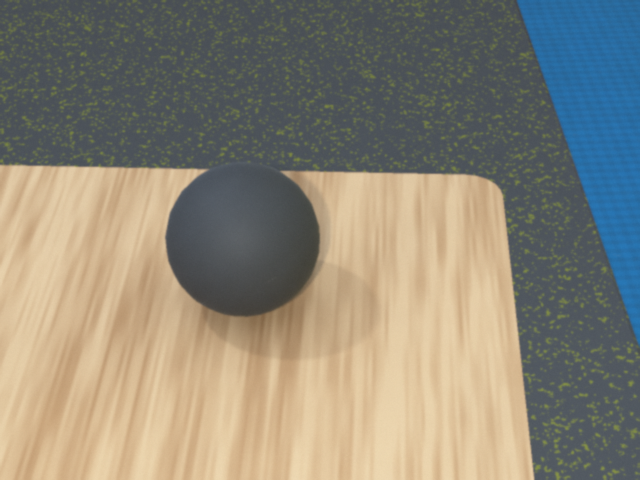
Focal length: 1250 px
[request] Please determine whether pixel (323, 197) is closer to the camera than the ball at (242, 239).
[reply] no
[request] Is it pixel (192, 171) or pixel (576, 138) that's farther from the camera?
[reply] pixel (576, 138)
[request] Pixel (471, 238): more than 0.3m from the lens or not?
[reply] yes
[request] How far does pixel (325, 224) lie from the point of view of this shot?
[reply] 0.513m
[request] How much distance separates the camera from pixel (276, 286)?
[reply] 0.441m
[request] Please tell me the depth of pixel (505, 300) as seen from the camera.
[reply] 0.475m
